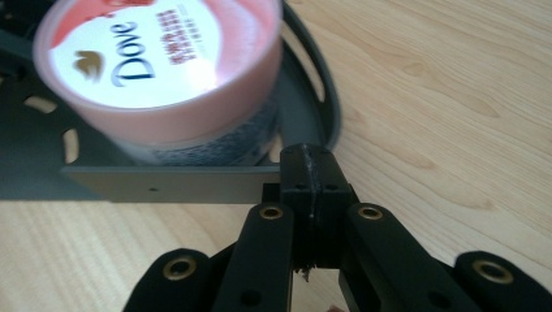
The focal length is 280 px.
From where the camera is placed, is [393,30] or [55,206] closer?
[55,206]

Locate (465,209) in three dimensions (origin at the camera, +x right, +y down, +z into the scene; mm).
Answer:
(99, 28, 147)

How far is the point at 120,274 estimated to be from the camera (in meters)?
0.137

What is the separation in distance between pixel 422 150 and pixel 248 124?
10.7cm

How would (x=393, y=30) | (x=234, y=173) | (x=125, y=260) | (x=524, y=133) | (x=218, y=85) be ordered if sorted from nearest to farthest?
(x=218, y=85) → (x=234, y=173) → (x=125, y=260) → (x=524, y=133) → (x=393, y=30)

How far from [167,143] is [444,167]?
146 mm

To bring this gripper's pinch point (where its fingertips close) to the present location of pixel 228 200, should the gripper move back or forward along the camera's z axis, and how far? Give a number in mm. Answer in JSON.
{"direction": "forward", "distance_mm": 35}

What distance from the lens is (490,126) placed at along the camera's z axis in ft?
0.559

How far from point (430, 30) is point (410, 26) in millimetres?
14

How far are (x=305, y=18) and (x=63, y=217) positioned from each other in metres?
0.209

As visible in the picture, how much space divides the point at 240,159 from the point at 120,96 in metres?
0.056

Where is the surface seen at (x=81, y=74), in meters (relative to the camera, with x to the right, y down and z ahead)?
(-0.070, -0.029, 0.101)

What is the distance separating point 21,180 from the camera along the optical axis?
0.160 meters

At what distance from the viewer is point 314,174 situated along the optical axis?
0.086 metres

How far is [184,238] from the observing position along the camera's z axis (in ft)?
0.472

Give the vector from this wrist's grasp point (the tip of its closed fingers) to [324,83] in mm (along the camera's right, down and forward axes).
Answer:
(16, -43, 30)

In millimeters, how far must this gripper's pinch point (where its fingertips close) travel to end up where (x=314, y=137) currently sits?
61

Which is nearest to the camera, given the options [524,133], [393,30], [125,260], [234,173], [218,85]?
[218,85]

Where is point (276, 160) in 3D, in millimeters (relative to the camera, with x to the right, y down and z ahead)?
(1, 3, 163)

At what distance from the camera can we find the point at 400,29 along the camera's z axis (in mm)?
212

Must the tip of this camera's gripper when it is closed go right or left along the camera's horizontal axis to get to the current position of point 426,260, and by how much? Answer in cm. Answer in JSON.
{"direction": "right", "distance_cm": 2.1}

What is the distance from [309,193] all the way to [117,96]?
0.235ft

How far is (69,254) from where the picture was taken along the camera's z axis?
142 mm

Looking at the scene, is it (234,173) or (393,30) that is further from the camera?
(393,30)

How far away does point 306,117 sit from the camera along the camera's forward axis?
0.575ft

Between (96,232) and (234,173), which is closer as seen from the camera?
(234,173)

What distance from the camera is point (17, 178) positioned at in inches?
6.32
